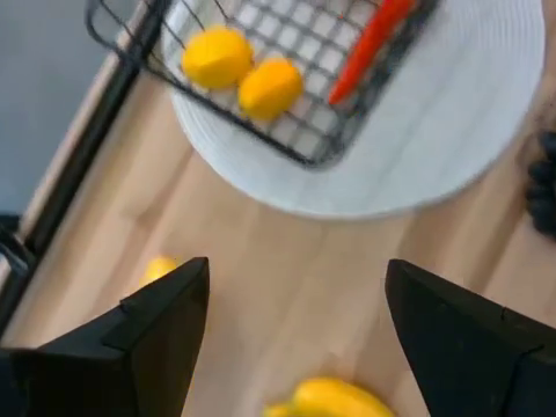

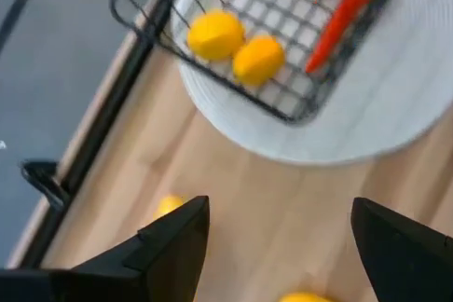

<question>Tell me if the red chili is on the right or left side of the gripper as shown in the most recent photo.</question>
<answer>right</answer>
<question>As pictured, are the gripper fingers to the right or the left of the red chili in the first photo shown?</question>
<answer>left</answer>
